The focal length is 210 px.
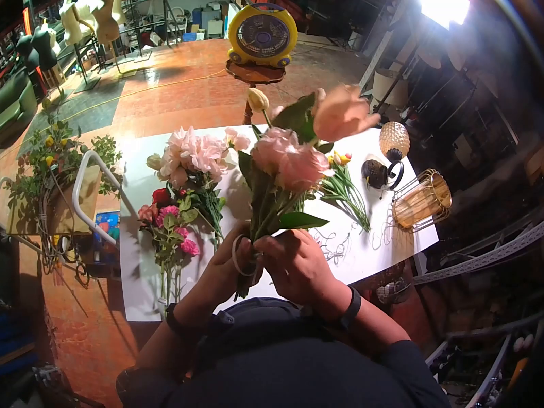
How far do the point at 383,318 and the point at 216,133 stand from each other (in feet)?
2.10

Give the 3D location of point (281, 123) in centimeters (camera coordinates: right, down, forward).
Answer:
(1.2, -9.1, 22.5)

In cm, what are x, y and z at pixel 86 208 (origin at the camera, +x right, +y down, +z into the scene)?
(-54.5, 1.8, 43.9)

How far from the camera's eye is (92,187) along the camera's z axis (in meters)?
0.47

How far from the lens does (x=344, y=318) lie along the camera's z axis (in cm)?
26.3

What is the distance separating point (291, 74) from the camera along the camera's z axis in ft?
7.72

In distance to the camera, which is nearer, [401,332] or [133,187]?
[401,332]

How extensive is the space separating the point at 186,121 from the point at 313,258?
1.89 meters

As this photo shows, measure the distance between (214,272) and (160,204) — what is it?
1.592 ft

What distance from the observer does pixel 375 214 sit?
0.80 metres

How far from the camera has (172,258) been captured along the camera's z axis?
55.4cm

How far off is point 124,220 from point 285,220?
2.021ft

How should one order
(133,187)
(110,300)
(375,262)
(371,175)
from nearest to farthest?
(133,187), (375,262), (371,175), (110,300)

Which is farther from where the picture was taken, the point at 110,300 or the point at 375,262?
the point at 110,300

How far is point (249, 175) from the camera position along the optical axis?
0.25 m

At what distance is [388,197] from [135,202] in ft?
3.37

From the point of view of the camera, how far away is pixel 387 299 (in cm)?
124.2

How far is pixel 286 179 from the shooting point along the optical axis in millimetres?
199

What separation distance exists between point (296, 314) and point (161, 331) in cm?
23.4

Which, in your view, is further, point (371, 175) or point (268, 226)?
point (371, 175)

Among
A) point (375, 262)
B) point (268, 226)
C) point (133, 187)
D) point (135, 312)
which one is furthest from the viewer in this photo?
point (375, 262)

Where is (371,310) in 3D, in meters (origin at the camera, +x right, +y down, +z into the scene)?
(0.168, 0.173, 0.284)

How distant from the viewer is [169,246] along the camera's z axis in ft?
1.75
